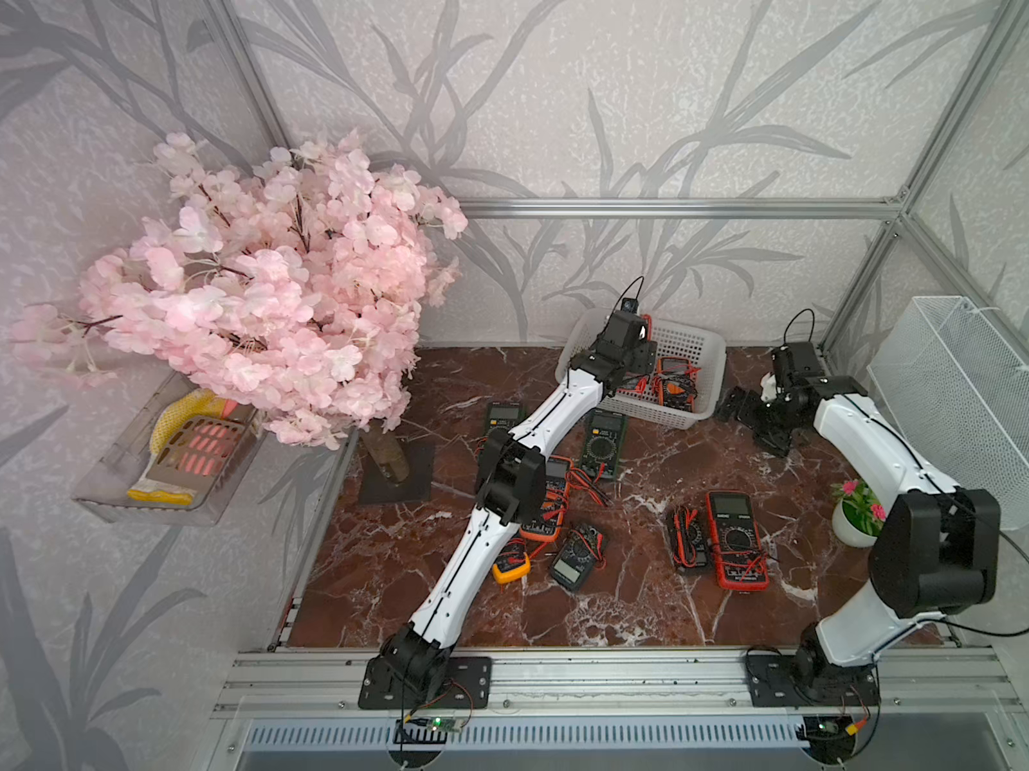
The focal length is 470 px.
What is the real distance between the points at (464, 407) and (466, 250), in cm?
35.8
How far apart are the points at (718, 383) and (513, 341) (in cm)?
54.6
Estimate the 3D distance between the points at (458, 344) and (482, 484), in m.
0.63
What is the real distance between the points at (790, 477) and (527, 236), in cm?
76.5
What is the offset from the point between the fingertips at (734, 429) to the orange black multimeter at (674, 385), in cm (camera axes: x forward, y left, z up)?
17.2, 7.9, 8.6
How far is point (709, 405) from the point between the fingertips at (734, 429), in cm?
9.7
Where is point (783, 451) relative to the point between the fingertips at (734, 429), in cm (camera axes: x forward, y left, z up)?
-7.5, -6.2, -3.2
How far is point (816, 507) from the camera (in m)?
0.95
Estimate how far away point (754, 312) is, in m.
1.21
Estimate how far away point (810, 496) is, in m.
0.96
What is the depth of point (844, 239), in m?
1.05
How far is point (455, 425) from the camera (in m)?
1.08
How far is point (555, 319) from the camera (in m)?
1.22
